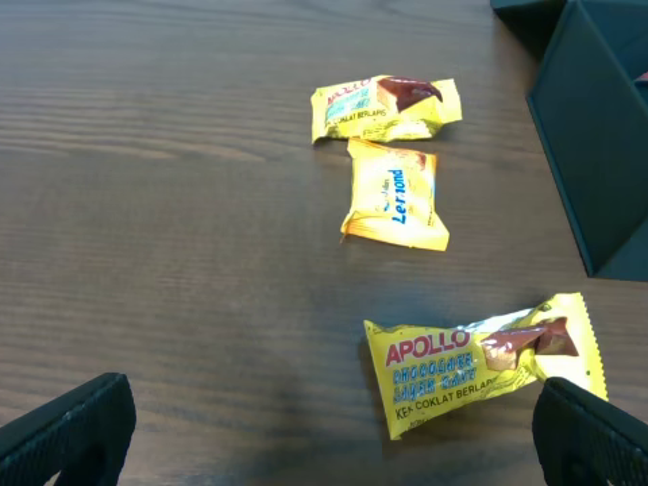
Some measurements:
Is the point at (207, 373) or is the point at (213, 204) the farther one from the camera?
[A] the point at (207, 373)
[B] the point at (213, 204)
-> B
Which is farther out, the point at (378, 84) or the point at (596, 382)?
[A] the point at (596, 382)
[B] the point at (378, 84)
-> B
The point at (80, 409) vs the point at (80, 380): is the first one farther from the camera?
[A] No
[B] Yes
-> A
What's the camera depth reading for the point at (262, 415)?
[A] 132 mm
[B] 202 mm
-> B
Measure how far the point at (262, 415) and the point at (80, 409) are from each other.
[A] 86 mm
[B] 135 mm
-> B
